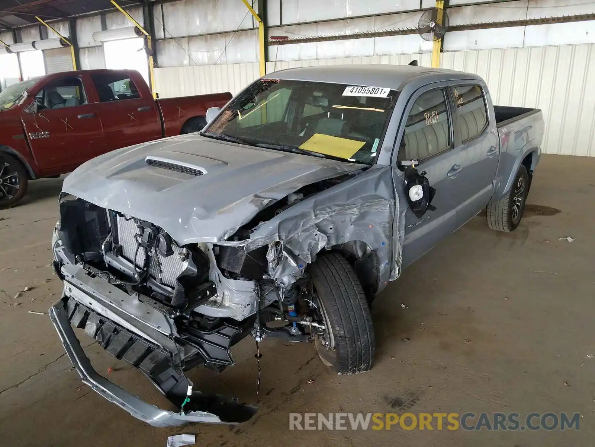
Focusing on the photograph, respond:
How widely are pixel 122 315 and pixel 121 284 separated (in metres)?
0.20

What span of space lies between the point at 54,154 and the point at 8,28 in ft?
63.3

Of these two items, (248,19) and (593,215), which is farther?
(248,19)

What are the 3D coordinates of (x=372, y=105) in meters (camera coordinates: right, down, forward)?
(0.51, -0.81, 3.05)

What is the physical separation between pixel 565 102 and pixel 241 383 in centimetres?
918

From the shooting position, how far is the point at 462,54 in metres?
9.62

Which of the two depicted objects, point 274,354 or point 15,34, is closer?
point 274,354

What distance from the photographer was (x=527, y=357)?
2.93 meters

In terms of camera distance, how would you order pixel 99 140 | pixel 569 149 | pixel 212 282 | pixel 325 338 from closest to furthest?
pixel 212 282 → pixel 325 338 → pixel 99 140 → pixel 569 149

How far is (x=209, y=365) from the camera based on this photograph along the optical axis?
2211mm

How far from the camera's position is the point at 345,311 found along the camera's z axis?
248 cm

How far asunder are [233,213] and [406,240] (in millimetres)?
1363

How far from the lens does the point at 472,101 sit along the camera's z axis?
3.84m

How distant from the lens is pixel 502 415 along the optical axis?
2453 millimetres

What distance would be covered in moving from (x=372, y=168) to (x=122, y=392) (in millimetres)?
1848

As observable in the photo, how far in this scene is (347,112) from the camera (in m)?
3.11

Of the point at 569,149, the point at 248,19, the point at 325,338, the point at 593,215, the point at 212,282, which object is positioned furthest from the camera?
the point at 248,19

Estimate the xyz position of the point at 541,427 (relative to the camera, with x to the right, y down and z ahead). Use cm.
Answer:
(131, 109, 238)

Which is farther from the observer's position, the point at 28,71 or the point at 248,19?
the point at 28,71

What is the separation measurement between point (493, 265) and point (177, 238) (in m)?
3.32

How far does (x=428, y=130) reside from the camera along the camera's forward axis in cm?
319

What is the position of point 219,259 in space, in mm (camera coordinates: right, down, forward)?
(-381, 175, 2174)

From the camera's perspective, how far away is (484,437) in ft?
7.61
